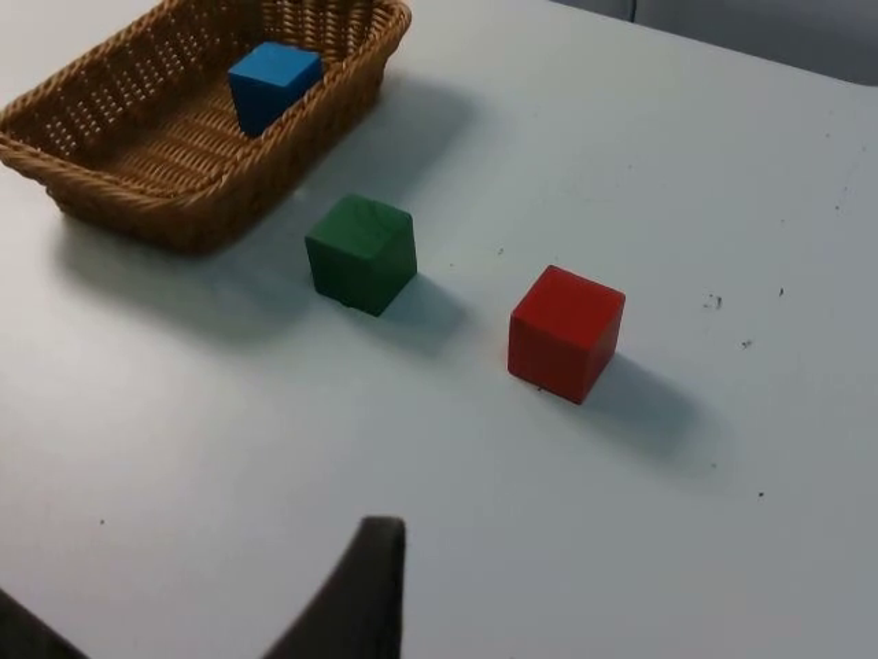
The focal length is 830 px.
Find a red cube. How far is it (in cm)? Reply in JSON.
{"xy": [565, 323], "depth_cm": 45.7}
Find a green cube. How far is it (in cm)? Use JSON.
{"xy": [361, 246], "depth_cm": 50.5}
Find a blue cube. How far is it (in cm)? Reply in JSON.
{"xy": [276, 74], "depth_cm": 60.9}
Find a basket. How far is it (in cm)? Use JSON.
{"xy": [129, 136], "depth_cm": 65.6}
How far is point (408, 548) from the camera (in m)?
0.427
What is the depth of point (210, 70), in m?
0.715
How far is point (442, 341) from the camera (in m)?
0.520
